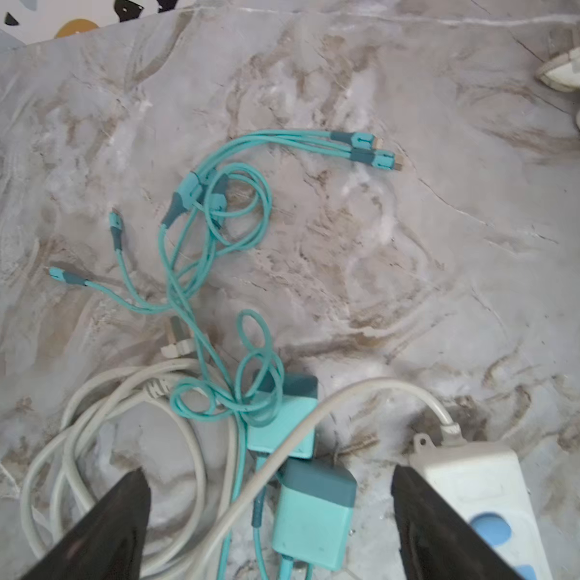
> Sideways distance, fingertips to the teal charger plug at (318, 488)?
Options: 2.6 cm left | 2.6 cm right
2.6 cm right
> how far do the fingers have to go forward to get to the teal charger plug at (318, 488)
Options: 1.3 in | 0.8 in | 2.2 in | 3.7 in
2.2 in
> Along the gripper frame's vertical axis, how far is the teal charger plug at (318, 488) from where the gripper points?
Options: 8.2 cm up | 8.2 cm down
8.2 cm down
